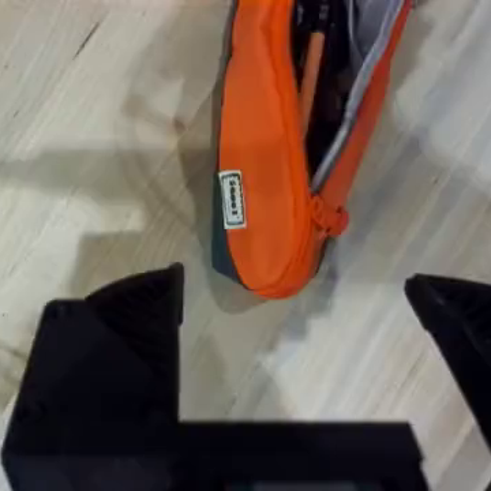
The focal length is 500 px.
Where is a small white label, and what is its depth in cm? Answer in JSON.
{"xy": [232, 176], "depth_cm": 32.3}
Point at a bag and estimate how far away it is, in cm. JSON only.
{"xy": [287, 172], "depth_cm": 28.2}
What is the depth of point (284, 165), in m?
0.284
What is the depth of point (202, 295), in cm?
36.4
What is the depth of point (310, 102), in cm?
32.8
